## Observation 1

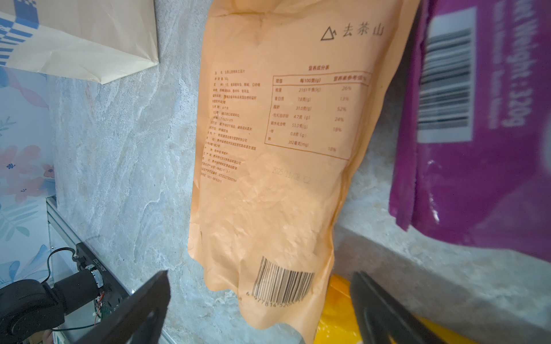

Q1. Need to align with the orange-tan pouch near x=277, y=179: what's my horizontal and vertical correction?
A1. Right by 0.9 centimeters / up by 1.8 centimeters

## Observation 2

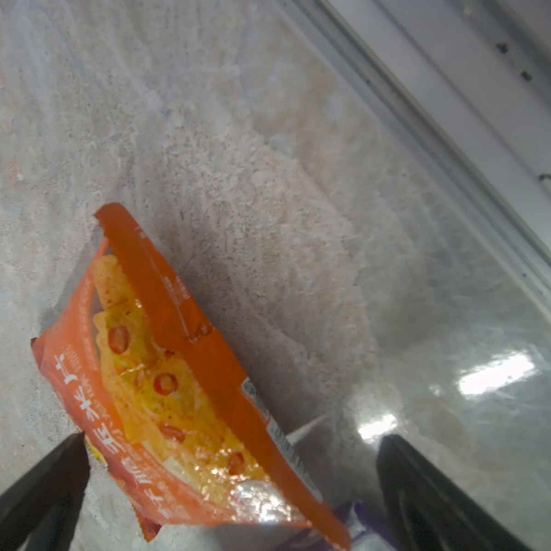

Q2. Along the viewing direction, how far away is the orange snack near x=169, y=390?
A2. 11.1 centimeters

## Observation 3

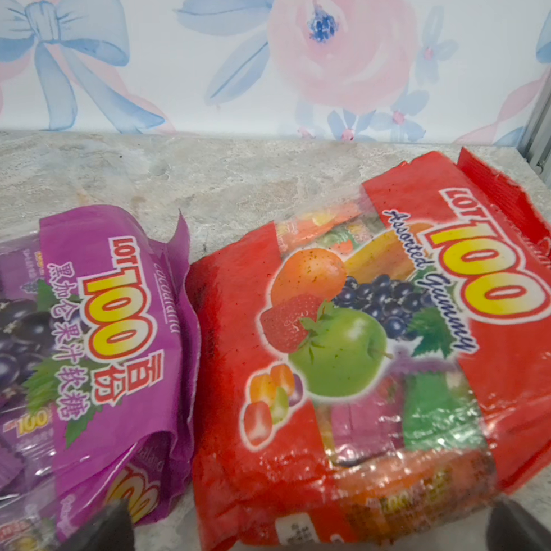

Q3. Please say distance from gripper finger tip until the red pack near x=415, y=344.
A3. 6.2 centimeters

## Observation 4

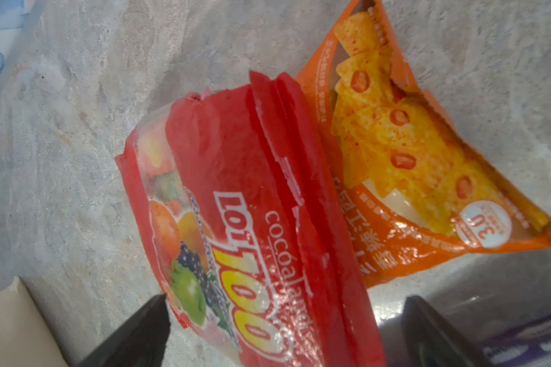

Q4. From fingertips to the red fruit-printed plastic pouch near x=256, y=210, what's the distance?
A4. 3.6 centimeters

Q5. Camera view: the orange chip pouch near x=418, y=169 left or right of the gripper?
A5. Right

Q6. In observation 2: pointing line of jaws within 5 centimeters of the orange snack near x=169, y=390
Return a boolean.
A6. True

